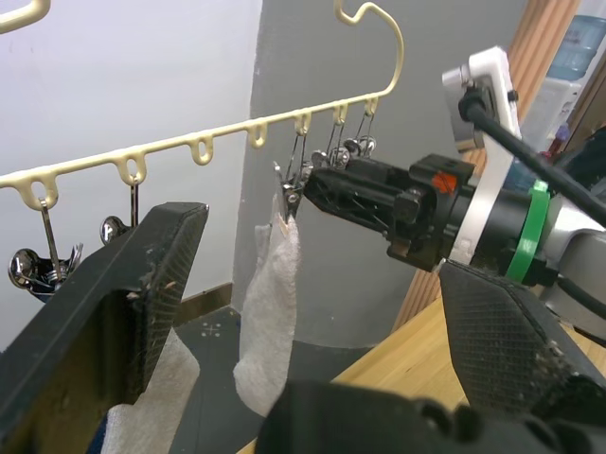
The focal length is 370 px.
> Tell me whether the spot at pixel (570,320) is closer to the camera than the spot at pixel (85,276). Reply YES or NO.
NO
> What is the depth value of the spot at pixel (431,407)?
about 5.5 centimetres
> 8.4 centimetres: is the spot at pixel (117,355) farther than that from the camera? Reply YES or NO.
NO
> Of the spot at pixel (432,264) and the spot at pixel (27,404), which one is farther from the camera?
the spot at pixel (432,264)
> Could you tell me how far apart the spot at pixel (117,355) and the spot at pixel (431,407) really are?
about 5.2 centimetres
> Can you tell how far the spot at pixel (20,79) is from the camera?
about 63.8 centimetres
